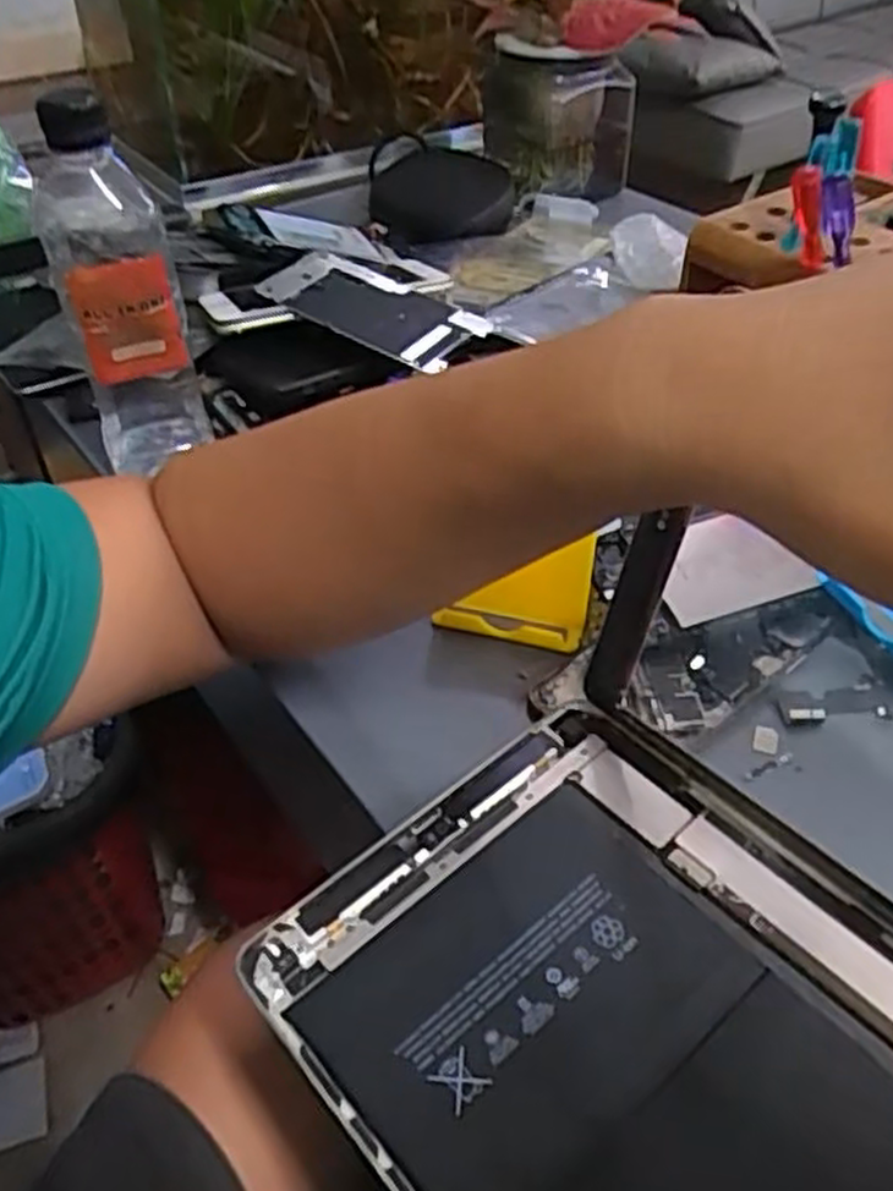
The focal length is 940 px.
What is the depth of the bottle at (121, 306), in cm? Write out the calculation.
Endpoints: (56, 88), (172, 457)
True span: about 19.9 cm
Span in the image = sqrt((172 - 56)^2 + (457 - 88)^2) = 387 px
Depth = focal length * true span / span in the image = 940 * 19.9 / 387 = 48.3 cm
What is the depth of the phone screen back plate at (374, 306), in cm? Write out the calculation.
Endpoints: (257, 285), (492, 332)
True span: about 14.4 cm
Span in the image = sqrt((492 - 257)^2 + (332 - 285)^2) = 240 px
Depth = focal length * true span / span in the image = 940 * 14.4 / 240 = 56.4 cm
